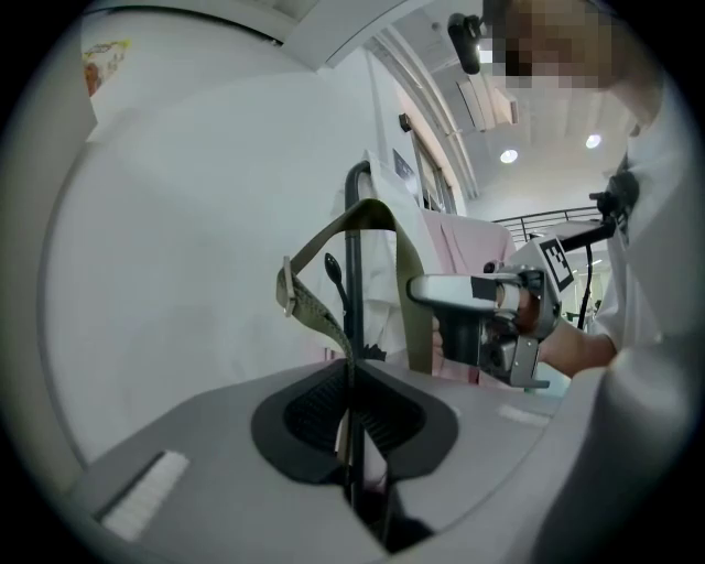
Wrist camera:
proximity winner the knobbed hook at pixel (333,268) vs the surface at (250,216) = The knobbed hook at pixel (333,268).
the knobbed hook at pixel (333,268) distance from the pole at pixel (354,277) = 3.7 centimetres.
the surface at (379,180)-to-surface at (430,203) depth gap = 179.7 centimetres.
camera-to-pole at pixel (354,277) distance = 22.9 centimetres.
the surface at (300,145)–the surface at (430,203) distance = 217.0 centimetres.
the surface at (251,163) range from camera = 31.4 centimetres.
